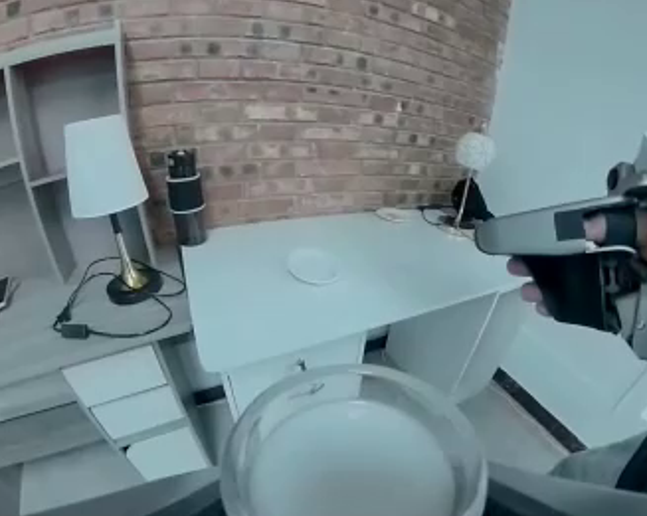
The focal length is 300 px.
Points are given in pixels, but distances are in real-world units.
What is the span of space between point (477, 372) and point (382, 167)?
36.53 inches

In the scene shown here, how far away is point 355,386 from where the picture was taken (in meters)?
0.077

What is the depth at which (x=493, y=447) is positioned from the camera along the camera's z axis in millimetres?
975

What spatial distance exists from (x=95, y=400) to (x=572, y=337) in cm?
157.5

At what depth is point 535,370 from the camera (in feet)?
3.612

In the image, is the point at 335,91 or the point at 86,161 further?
the point at 335,91

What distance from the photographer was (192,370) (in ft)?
3.219

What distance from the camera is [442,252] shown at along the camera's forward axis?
2.921 feet

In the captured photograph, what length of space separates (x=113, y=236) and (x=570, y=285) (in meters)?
0.998

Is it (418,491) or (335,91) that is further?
(335,91)

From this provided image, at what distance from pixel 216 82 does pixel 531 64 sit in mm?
1209

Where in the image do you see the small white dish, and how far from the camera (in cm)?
(315, 265), 74.1 cm

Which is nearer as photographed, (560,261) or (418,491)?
(418,491)

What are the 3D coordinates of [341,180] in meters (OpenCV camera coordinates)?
(0.062, -0.278, 1.080)

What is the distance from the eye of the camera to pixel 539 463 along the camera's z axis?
2.883 ft

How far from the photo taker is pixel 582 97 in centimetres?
86.1

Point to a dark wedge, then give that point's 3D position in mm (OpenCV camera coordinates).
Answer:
(578, 289), at (193, 16, 182)

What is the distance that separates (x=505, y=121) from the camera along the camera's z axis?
118.7 centimetres

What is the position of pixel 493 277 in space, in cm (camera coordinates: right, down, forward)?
(47.7, 4.2, 76.5)
